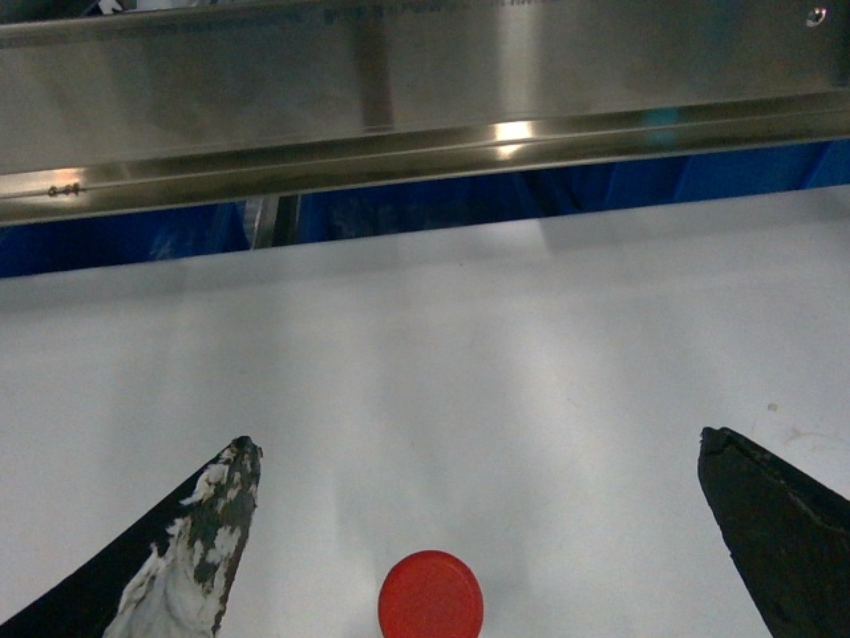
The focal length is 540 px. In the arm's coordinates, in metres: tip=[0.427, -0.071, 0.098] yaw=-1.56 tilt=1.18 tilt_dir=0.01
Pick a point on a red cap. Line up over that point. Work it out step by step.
Red cap: pixel (432, 597)
Going straight down, the gripper lands at: (470, 584)
Gap right in the image ≈ -0.014 m
Gap up in the image ≈ -0.004 m
Image right, in the arm's axes = (cos(yaw), sin(yaw)) = (cos(-1.56), sin(-1.56)) = (0.011, -1.000)
Image up, in the arm's axes = (-sin(yaw), cos(yaw)) = (1.000, 0.011)
Move = gap right × image right + gap up × image up = -0.014 × (0.011, -1.000) + (-0.004) × (1.000, 0.011) = (-0.004, 0.014) m
Goal = tip + move = (0.427, -0.071) + (-0.004, 0.014) = (0.423, -0.057) m
Length of the move = √((-0.004)² + 0.014²) = 0.015 m
Lined up before the move (within 0.02 m)? 0.015 < 0.02, so yes
